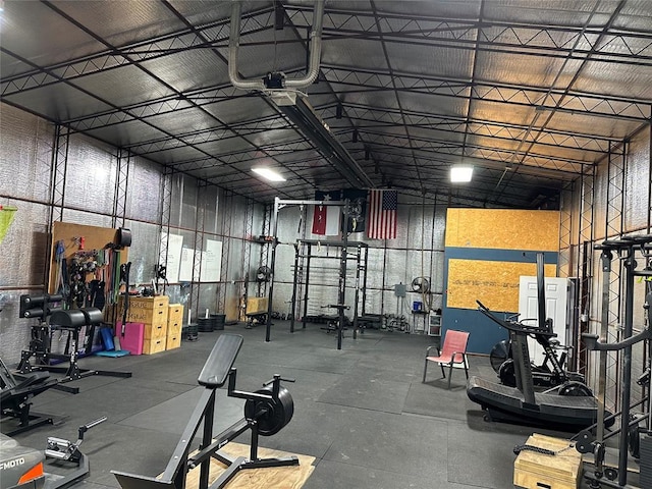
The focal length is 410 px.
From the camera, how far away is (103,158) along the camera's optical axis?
860cm

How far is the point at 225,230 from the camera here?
1371cm

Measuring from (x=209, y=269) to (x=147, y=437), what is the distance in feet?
28.7

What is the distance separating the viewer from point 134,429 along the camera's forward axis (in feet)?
14.5

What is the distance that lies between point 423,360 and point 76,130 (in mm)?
8470

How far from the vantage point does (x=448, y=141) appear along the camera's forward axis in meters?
9.09

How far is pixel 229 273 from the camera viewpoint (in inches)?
551

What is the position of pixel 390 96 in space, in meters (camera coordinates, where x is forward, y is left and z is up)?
(7.40, -1.17, 2.68)

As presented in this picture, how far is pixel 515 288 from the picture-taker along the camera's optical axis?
10.0 meters

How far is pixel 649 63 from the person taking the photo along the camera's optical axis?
4.52 m

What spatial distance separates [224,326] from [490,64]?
10410 millimetres

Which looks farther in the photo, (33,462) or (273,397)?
(273,397)

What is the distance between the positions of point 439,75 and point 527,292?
5.21 metres

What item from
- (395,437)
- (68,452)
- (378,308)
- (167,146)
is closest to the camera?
(68,452)

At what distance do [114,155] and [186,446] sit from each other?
796 centimetres

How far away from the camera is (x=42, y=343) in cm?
610

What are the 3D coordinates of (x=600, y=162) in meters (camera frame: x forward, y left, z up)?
(7.60, -5.10, 1.52)

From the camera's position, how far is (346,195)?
13859mm

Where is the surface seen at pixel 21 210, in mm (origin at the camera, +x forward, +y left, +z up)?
(6828, 5073, 569)

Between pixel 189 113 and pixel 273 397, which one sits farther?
pixel 189 113

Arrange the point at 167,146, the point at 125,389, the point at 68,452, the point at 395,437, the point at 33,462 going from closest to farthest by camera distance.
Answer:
the point at 33,462, the point at 68,452, the point at 395,437, the point at 125,389, the point at 167,146

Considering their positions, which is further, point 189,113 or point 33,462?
point 189,113

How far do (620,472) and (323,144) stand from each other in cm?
604
